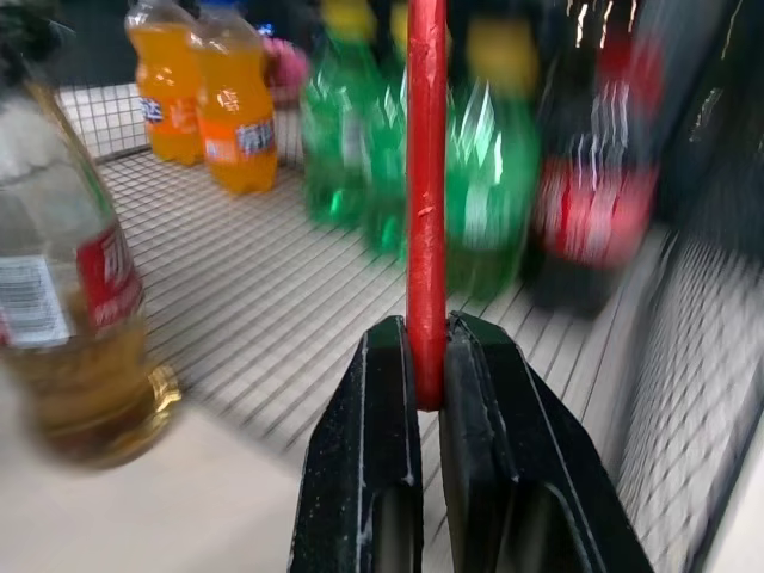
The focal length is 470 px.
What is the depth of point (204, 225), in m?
0.37
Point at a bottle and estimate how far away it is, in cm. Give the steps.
Location: (234, 96)
Opposite edges: (199, 99), (268, 92)
Size in the image = sqrt((268 - 199)**2 + (99 - 92)**2) = 69 px
Physical size ~ 5.4 cm
Distance from the camera = focal length * physical size / size in the image = 470 * 5.4 / 69 = 36.8 cm
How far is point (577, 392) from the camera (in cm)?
24.8
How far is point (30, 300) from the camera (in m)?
0.16
